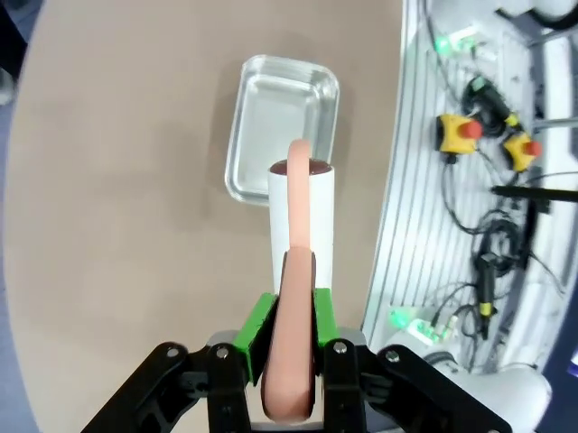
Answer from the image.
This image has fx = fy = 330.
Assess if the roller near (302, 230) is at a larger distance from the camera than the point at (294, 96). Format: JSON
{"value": false}
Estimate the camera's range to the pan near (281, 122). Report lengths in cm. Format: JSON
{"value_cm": 44.4}
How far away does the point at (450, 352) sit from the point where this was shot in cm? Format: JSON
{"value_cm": 61.4}
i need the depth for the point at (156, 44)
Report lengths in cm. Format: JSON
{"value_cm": 39.1}
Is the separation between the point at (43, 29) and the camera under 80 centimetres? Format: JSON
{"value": true}
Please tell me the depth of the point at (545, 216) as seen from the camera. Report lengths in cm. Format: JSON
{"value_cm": 72.2}
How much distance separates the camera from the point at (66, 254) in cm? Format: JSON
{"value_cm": 40.2}
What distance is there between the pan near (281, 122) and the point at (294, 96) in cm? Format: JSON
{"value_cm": 4.4}
